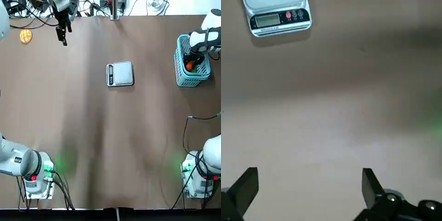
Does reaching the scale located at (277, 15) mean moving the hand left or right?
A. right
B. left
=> B. left
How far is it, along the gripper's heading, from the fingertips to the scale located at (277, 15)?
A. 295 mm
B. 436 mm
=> A. 295 mm
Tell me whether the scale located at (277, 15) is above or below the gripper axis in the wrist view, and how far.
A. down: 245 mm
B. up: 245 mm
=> B. up: 245 mm
